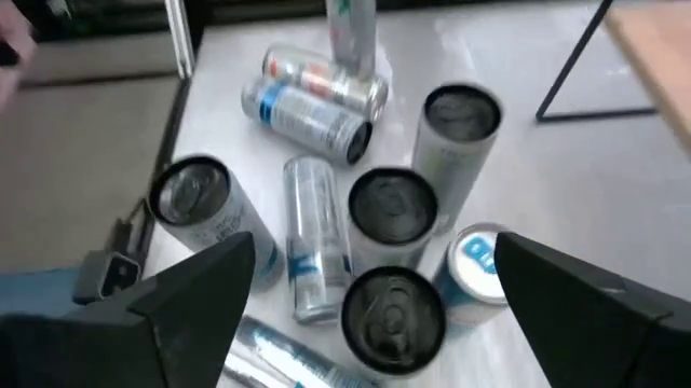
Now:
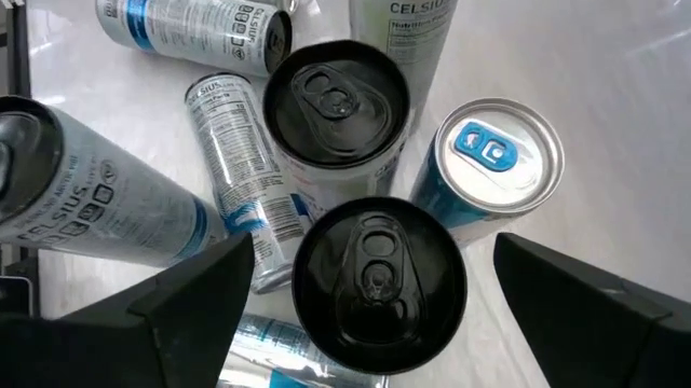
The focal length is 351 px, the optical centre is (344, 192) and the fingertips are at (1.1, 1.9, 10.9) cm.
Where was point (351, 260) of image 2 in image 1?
[381, 303]
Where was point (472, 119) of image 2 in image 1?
[479, 234]
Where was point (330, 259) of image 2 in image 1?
[365, 300]
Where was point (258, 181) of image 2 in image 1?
[322, 239]
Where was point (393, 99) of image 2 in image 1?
[429, 210]
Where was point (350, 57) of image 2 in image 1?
[408, 179]
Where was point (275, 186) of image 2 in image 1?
[333, 247]
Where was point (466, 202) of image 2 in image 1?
[464, 289]
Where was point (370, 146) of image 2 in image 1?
[407, 235]
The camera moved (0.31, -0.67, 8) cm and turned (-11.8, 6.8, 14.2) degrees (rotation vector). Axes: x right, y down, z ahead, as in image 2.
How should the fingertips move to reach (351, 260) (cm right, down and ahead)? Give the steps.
Same point in image 1: (381, 303)
Lens distortion: small
Without the rotation = (381, 303) rotated by (11.8, -6.8, -14.2) degrees = (355, 221)
Disparity in y = 221 - 260 = -39 px
Pixels from centre = 221 - 192 = 29 px
Depth = (focal length · move down - pixels from centre · move ahead) / disparity = (351 · (-0.67) - 29 · 8) / (-39) = (-235.17 - 232) / (-39) = -467.17 / (-39) = 12.0 cm
Right of the camera = (x - centre x) · depth / focal length = (351 - 344) · 12.0 / 351 = 0.2 cm
Down from the camera = (y - centre y) · depth / focal length = (260 - 192) · 12.0 / 351 = 2.3 cm
From the fingertips = (right, down, depth) - fingertips = (0.2, 2.3, 12.0) - (1.1, 1.9, 10.9) = (-0.9, 0.4, 1.1) cm
If I closed now, would that point be between the fingertips? maybe
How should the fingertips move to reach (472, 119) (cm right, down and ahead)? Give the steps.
Same point in image 1: (479, 234)
Lens distortion: small
Without the rotation = (479, 234) rotated by (11.8, -6.8, -14.2) degrees = (431, 134)
Disparity in x = 431 - 472 = -41 px
Pixels from centre = 431 - 344 = 87 px
Depth = (focal length · move right - pixels from centre · move ahead) / disparity = (351 · 0.31 - 87 · 8) / (-41) = (108.81 - 696) / (-41) = -587.19 / (-41) = 14.3 cm
Right of the camera = (x - centre x) · depth / focal length = (472 - 344) · 14.3 / 351 = 5.2 cm
Down from the camera = (y - centre y) · depth / focal length = (119 - 192) · 14.3 / 351 = -3.0 cm
From the fingertips = (right, down, depth) - fingertips = (5.2, -3.0, 14.3) - (1.1, 1.9, 10.9) = (4.1, -4.9, 3.4) cm
If I closed now, would that point be between the fingertips? no
